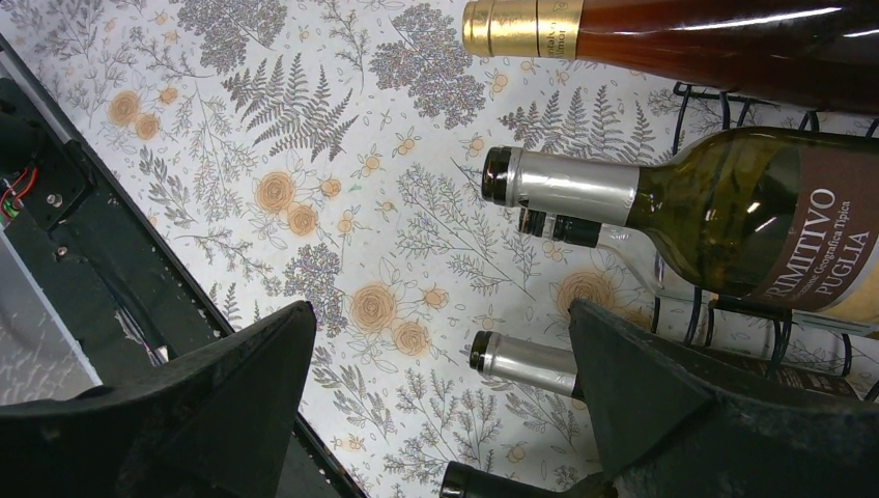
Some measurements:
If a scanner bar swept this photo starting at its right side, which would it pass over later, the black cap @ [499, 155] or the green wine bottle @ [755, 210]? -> The black cap.
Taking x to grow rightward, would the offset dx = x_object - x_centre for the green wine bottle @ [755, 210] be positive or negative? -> Positive.
